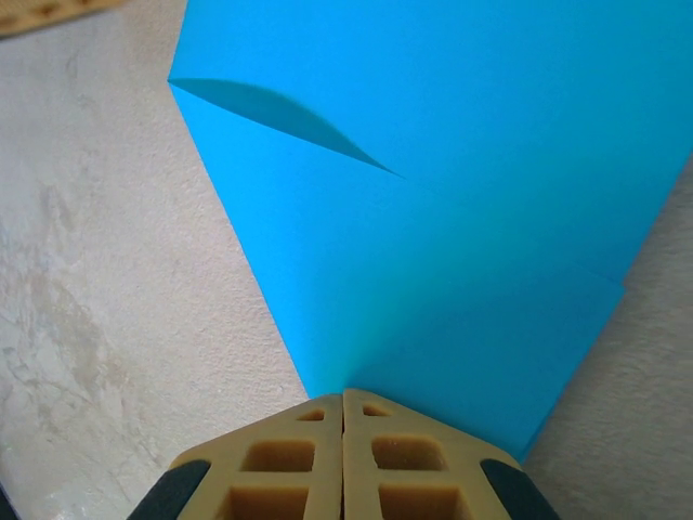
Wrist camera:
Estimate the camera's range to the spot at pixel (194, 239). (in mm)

Approx. 119 millimeters

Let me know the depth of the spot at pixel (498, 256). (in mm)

Approx. 66 millimeters

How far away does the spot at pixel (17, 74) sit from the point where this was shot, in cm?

Approx. 17.3 centimeters

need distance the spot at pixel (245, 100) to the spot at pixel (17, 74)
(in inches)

Approx. 5.7 inches

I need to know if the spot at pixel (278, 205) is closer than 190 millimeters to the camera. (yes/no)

Yes

